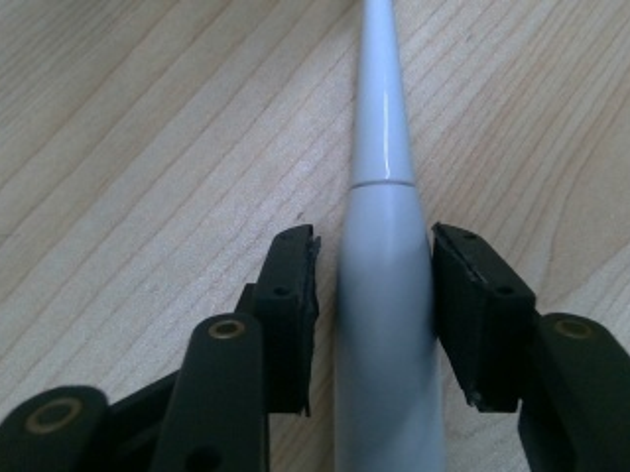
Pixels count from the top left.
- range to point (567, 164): 116 mm
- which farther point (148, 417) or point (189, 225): point (189, 225)
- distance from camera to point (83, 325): 113 mm
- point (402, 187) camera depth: 91 mm
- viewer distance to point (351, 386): 86 mm
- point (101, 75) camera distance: 119 mm
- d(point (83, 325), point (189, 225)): 38 mm
